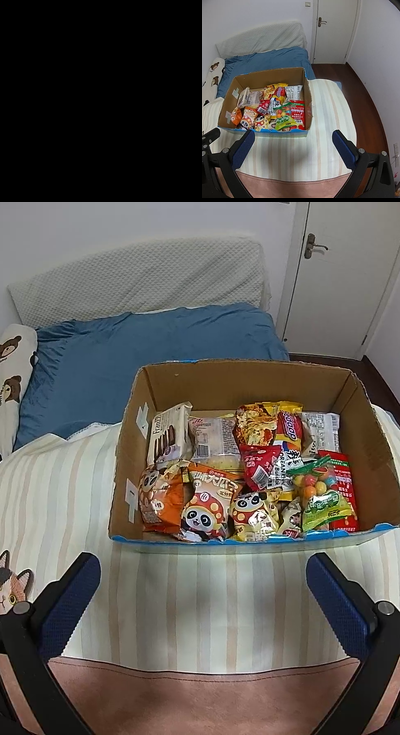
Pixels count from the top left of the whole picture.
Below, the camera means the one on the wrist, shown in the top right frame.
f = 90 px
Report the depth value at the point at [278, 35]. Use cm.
approx. 119.2 centimeters

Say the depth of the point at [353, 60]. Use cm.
approx. 176.9 centimeters

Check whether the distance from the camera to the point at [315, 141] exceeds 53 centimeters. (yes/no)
no

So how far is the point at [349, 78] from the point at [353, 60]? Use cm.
approx. 47.5 centimeters

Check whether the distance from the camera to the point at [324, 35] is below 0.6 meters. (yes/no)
no

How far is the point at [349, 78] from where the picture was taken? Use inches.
approx. 70.2 inches

